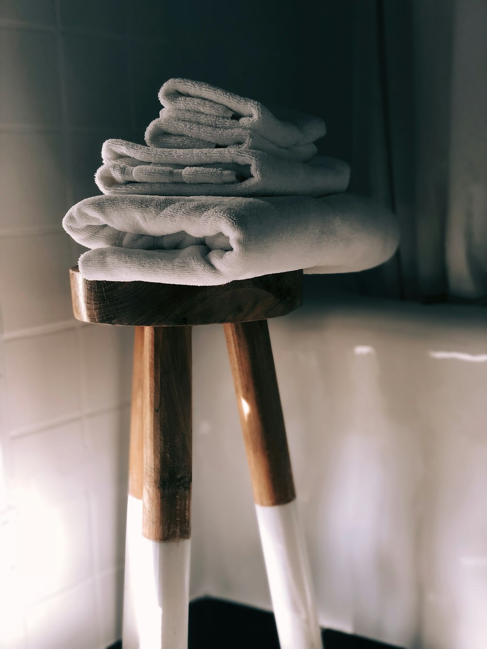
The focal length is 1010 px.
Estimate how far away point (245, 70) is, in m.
1.742
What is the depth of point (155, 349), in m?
1.230
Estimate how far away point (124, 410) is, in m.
1.599
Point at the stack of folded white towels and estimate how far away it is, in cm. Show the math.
Position in the image: (224, 198)
Edges: (71, 208), (393, 216)
Size in pixels = sqrt((393 - 71)^2 + (216 - 208)^2) = 322 px
True size ≈ 38.2 cm
Distance = focal length * true size / size in pixels = 1010 * 38.2 / 322 = 119.8 cm
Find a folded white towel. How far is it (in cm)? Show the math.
Position in the image: (227, 235)
Edges: (73, 238), (395, 233)
Size in pixels = sqrt((395 - 73)^2 + (238 - 233)^2) = 322 px
True size ≈ 36.8 cm
Distance = focal length * true size / size in pixels = 1010 * 36.8 / 322 = 115.4 cm
